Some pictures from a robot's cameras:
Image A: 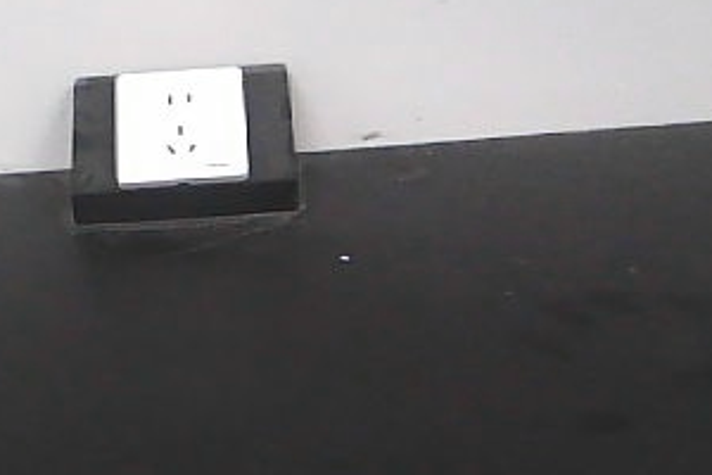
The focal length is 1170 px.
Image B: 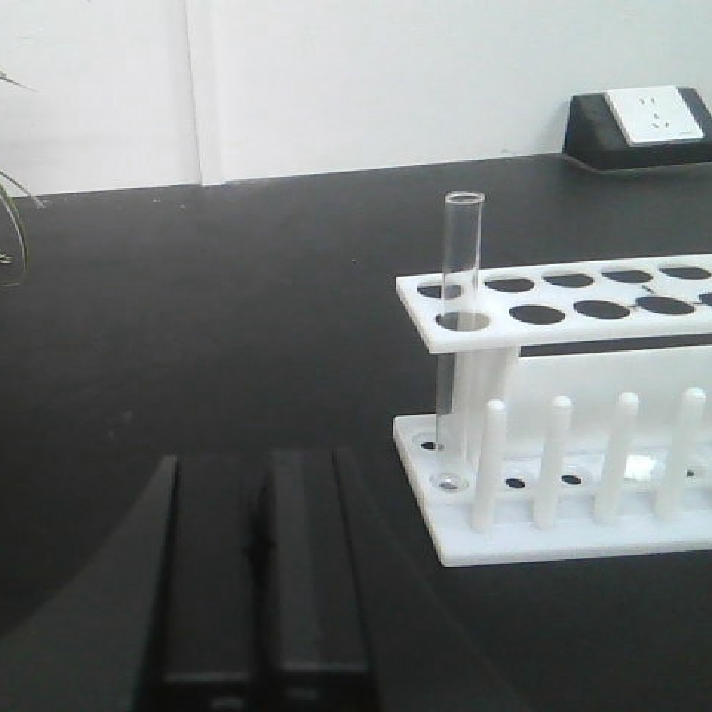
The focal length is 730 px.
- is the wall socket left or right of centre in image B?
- Right.
